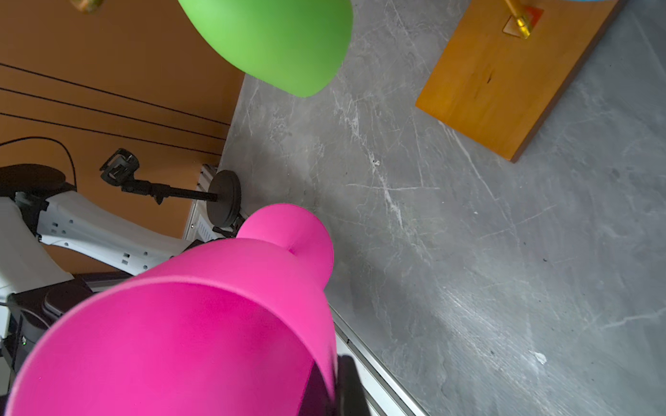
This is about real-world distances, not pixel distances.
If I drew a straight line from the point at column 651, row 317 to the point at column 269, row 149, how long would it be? 51.7 cm
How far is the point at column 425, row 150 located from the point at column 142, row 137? 58.0 cm
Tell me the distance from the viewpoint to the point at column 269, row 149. 57.9 cm
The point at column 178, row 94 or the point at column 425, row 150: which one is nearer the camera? The point at column 425, row 150
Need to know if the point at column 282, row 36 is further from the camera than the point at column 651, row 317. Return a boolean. False
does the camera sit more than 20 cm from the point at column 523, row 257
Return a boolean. True
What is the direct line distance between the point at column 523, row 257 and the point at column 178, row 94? 66.5 cm
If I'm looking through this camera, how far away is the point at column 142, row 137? 65.4 cm
